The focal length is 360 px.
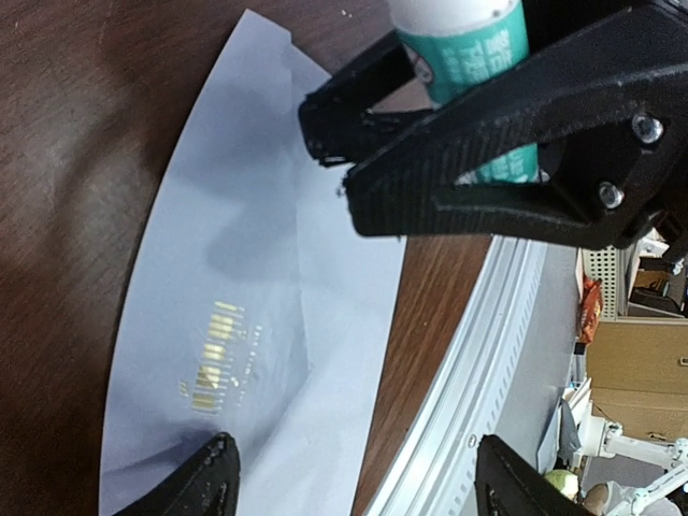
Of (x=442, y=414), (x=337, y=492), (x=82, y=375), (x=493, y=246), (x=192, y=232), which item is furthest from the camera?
(x=493, y=246)

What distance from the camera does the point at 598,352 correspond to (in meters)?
2.28

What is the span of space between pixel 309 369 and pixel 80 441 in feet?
0.27

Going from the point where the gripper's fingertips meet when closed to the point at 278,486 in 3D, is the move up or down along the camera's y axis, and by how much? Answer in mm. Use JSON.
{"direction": "down", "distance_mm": 28}

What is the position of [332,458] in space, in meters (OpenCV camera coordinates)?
(-0.009, 0.079, 0.137)

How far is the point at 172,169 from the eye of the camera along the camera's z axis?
3.52 inches

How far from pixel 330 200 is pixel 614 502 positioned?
113.0 cm

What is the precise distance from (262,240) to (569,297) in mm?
610

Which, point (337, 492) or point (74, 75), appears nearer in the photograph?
point (74, 75)

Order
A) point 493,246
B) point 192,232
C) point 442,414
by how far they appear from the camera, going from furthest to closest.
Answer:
point 493,246 → point 442,414 → point 192,232

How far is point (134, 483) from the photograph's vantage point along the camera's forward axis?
0.08 m

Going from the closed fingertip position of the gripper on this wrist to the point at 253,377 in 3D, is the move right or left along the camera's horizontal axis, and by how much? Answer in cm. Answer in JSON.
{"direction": "left", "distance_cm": 3.3}

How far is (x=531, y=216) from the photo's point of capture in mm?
76

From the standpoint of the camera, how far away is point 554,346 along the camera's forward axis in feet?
1.51

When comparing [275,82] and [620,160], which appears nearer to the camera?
[620,160]

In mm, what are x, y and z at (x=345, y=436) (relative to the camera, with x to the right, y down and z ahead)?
(-3, 71, 143)

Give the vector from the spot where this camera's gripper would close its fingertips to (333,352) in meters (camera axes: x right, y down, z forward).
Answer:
(-0.009, -0.021, 0.044)

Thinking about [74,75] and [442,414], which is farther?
[442,414]

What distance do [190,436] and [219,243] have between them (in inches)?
2.32

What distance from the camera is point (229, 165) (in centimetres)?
10.3

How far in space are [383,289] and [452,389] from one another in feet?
0.33

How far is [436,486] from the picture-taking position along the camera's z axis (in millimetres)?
206

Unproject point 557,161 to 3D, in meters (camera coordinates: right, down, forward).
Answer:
(0.052, -0.028, 0.080)

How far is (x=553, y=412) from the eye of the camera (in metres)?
0.51

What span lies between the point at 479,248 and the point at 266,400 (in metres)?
0.19

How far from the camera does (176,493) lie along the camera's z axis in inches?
2.35

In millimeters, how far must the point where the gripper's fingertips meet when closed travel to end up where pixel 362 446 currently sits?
65
